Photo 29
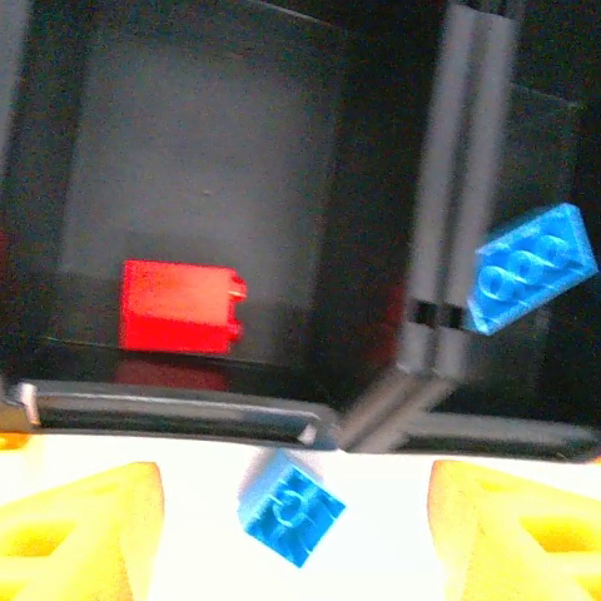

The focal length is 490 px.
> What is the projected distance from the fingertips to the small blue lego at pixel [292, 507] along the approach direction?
3.0 inches.
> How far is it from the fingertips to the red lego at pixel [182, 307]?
3.9 inches.
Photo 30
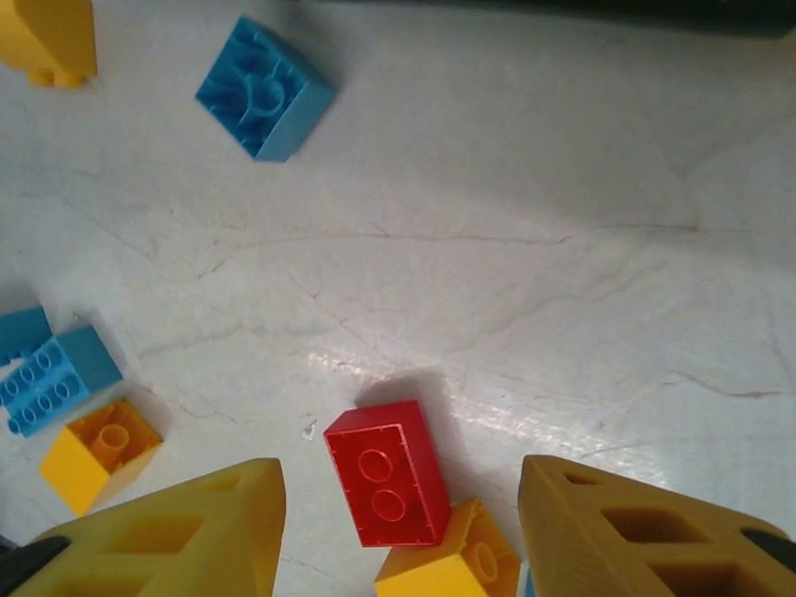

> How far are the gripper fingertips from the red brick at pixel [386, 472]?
3.4 inches.
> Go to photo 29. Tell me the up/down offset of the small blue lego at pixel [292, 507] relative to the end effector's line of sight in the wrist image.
Down by 3.6 inches.
